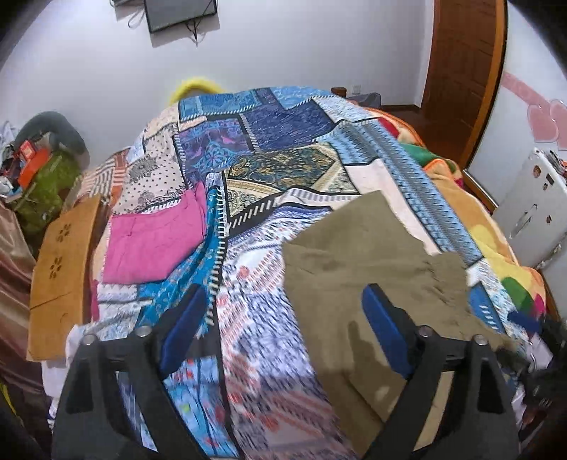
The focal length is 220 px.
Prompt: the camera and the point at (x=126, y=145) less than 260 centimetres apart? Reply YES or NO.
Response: YES

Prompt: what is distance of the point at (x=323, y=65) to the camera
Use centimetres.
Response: 127.2 centimetres

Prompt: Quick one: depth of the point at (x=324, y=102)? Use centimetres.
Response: 52.7 centimetres

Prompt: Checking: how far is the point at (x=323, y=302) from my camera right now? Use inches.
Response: 7.7 inches

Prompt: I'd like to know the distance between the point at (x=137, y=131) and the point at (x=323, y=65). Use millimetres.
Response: 1408 millimetres

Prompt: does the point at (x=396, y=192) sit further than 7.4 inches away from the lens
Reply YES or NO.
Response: YES

